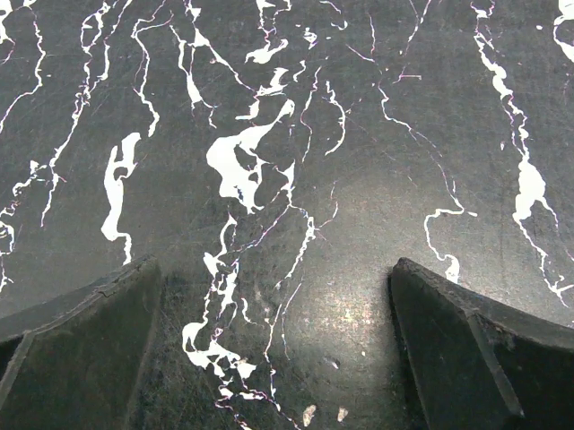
**How far away does point 471,100 sit from the point where this was shot? Answer in centimeters. Reply in plain English.**
Point 471,100 sits about 18.1 cm away.

**For this image, determine the depth of point 129,391. Answer in centimeters. Reply in plain English.**
Its depth is about 11.6 cm.

**Point 273,277 or point 102,304: which one is farther away from the camera? Reply in plain English.**
Point 273,277, I'd say.

**Give me the range from the camera to point 439,304. Answer in centimeters. Reply in plain English.**
10.6 cm, roughly.

**Measure the straight-line distance from point 55,362 to point 172,43. Answer in centimeters. Reply in plain English.**
About 17.1 cm apart.

**how far away is point 471,100 from point 273,277
Answer in centimeters. Reply in plain English.**
12.3 cm

**Depth of point 172,43 from the viewer? Answer in centimeters. Reply in plain English.**
Point 172,43 sits about 20.0 cm away.

